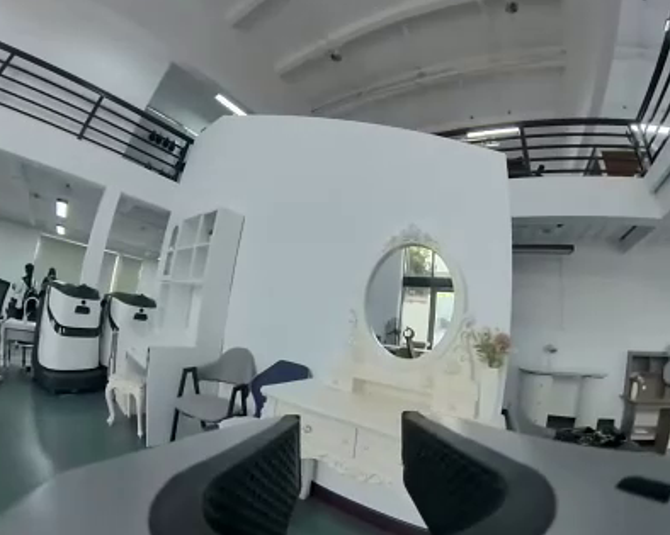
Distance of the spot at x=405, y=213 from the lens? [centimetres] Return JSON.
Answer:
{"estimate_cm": 136.2}
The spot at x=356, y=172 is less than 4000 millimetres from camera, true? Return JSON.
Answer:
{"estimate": true}
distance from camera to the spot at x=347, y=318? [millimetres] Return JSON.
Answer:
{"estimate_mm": 1404}
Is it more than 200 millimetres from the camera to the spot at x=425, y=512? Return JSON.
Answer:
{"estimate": false}
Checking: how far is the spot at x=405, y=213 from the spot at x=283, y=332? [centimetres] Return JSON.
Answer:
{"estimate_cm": 106.3}
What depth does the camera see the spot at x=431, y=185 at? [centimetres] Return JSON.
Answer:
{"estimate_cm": 132.5}
